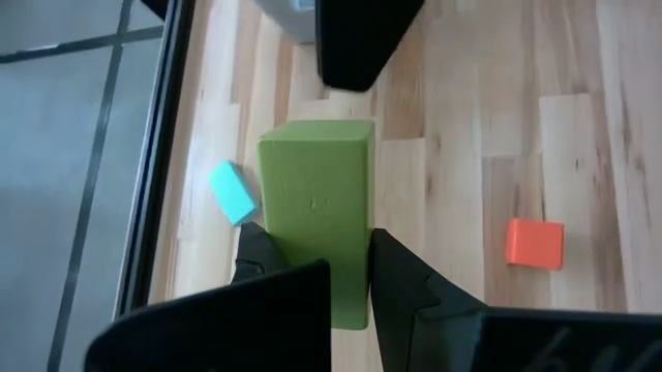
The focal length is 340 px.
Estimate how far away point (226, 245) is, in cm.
32.2
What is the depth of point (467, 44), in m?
0.287
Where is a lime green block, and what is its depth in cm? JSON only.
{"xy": [316, 153], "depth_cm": 8.1}
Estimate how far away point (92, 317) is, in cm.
147.6
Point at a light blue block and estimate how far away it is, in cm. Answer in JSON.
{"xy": [235, 200], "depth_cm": 31.4}
